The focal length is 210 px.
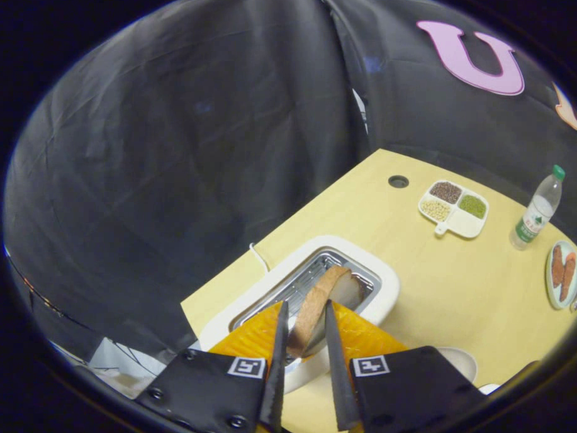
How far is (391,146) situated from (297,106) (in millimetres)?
371

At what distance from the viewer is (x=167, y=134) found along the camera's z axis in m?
0.441

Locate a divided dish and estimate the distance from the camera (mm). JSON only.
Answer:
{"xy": [455, 208], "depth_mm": 330}

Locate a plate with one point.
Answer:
(563, 274)

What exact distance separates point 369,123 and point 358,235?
52.7 cm

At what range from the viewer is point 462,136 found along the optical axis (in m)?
0.400

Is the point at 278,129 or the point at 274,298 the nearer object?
the point at 274,298

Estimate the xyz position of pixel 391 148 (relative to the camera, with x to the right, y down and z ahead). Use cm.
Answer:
(36.8, -29.1, 65.3)

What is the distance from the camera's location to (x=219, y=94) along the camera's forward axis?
0.455 metres

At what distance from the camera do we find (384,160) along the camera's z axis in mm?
552

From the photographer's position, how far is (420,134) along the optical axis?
52.3 cm

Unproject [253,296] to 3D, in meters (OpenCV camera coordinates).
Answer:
(-0.035, 0.084, 0.178)

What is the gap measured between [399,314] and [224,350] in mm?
286

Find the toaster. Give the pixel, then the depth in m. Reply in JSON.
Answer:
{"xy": [343, 255], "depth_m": 0.186}

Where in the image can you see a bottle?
(538, 209)

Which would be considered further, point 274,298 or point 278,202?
point 278,202

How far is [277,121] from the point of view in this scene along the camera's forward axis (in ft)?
1.909

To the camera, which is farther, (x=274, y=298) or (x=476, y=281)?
(x=476, y=281)

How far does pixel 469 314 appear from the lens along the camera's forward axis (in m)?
0.194

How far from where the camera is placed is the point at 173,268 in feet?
2.057

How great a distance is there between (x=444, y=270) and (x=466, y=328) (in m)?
0.131
